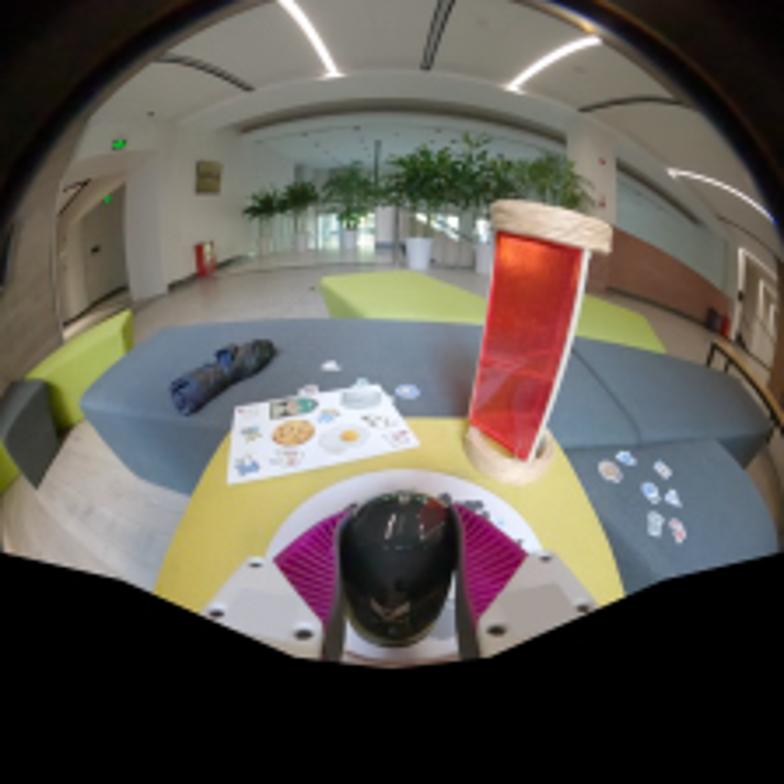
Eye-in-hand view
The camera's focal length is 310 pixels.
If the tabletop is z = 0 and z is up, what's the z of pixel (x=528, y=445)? Its height is 4.6cm.
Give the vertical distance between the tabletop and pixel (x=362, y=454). It's 0.0cm up.
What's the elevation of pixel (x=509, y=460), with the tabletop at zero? Its height is 2.6cm.
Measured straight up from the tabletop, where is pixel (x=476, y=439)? Its height is 2.4cm.
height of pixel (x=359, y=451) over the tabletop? It's 0.0cm up.
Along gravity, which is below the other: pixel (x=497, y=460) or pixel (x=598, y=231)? It's pixel (x=497, y=460).
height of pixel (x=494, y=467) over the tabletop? Its height is 1.6cm.
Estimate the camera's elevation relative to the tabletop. It's 23.3cm up.
